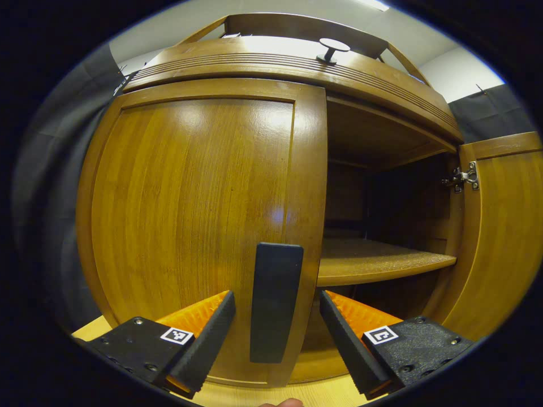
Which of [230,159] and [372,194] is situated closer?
[230,159]

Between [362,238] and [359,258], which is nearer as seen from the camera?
[359,258]

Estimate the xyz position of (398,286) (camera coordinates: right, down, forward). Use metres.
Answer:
(0.315, 0.236, 0.324)

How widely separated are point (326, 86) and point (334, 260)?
259 millimetres

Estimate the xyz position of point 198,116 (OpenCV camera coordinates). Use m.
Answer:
(-0.071, -0.095, 0.146)

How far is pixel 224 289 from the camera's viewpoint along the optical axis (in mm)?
142

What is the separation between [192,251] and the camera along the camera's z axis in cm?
14.2

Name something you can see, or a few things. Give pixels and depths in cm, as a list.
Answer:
- shelf [377, 263]: 21.1 cm
- black vertical handle [275, 302]: 12.0 cm

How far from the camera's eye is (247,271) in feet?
0.473

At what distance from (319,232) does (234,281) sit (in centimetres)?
8.9

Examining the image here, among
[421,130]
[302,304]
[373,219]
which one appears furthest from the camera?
[373,219]

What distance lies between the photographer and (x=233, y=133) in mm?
148

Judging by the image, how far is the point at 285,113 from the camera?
0.501 ft

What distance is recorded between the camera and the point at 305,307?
0.139 metres

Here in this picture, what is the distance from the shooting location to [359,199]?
539 millimetres

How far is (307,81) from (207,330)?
0.874 feet

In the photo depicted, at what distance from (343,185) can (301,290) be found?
0.462 m

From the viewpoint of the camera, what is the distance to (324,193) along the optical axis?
15.2cm
